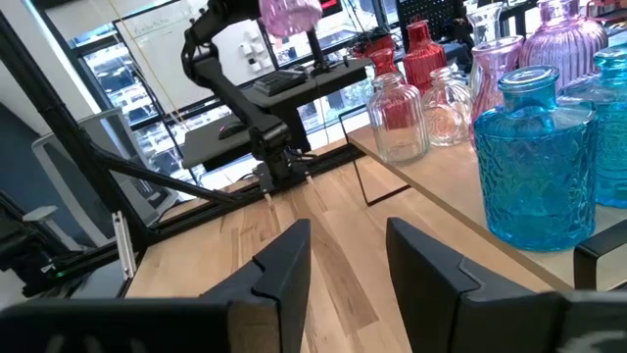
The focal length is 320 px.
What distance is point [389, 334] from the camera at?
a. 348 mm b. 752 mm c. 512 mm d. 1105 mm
a
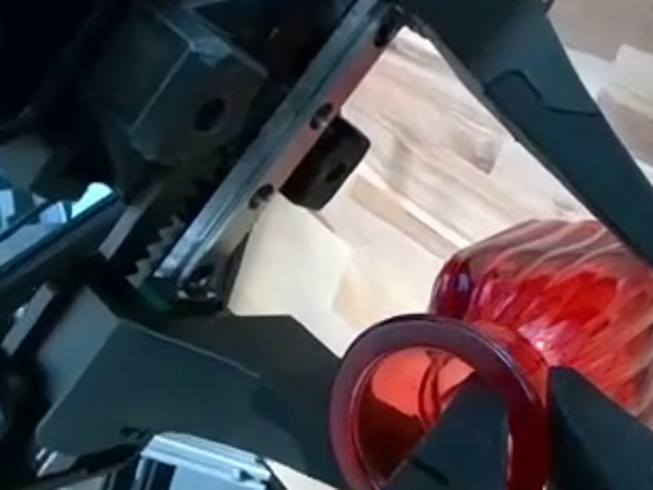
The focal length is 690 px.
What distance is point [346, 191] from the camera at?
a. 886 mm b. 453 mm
b
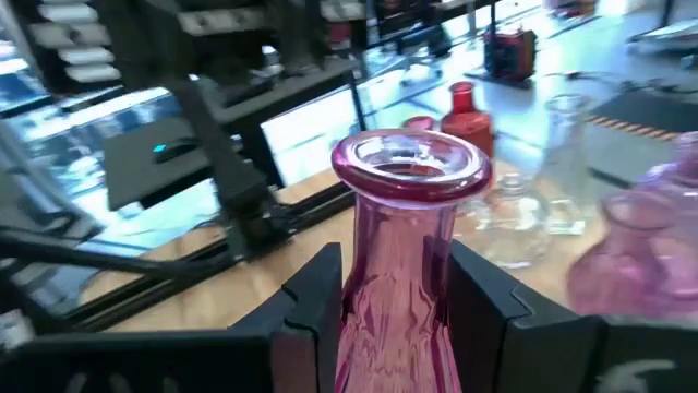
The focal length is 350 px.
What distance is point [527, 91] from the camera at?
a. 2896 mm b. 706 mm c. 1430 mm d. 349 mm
a
